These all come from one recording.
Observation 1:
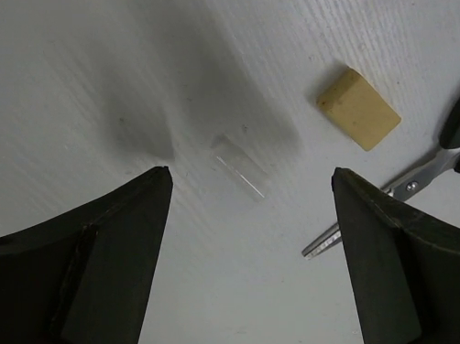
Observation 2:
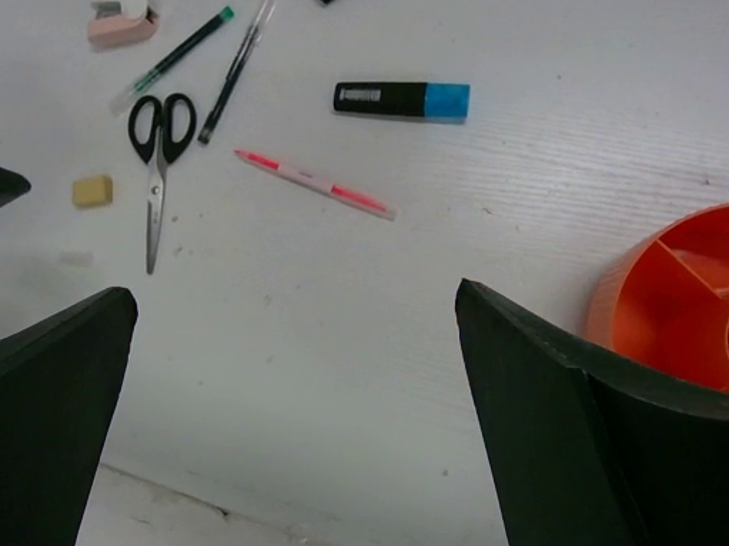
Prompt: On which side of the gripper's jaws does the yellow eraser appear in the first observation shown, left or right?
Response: right

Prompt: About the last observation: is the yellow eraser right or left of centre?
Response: left

